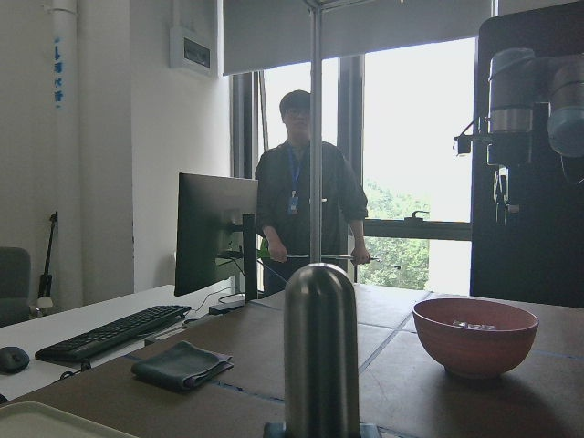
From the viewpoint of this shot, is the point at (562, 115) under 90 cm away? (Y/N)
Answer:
Y.
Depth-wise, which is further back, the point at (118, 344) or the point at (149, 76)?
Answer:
The point at (149, 76).
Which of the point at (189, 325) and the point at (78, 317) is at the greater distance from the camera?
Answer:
The point at (78, 317).
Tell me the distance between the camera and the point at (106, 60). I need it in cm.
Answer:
229.4 cm.
